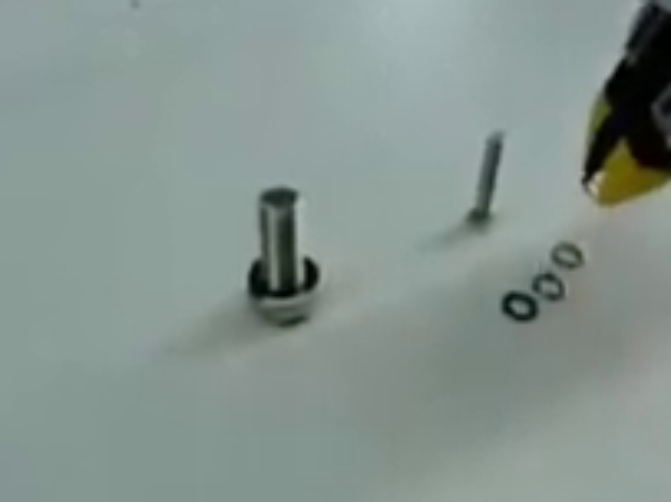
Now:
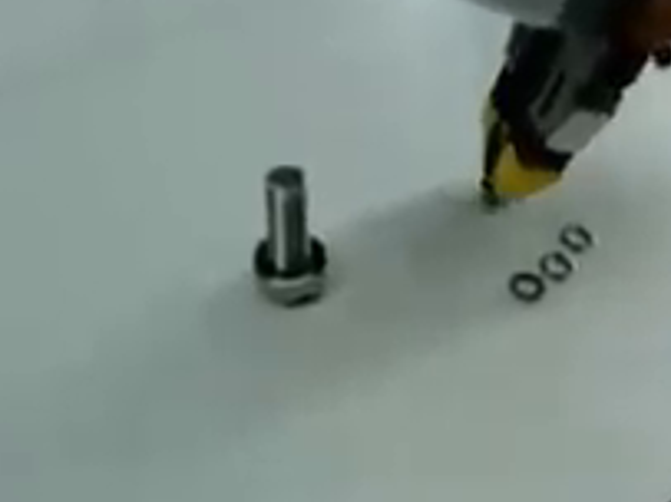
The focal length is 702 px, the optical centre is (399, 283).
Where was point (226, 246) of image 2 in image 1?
[220, 266]
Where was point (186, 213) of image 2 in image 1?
[181, 231]
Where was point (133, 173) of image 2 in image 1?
[128, 192]
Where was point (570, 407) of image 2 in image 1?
[563, 425]
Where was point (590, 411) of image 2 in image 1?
[583, 428]
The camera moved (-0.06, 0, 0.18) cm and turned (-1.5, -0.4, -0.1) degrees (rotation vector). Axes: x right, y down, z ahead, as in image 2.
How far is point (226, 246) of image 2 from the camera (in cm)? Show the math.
Match in image 1: (220, 266)
Lens distortion: small
Corrected for the turn = (220, 266) rotated by (1.5, 0.4, 0.1) degrees = (225, 247)
Shift in x = 225 - 226 = -1 px, too small to triangulate
Depth by eye ≈ 36.3 cm
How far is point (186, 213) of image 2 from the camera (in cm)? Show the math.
Match in image 1: (181, 231)
Lens distortion: too large to triangulate
Depth by eye ≈ 37.9 cm
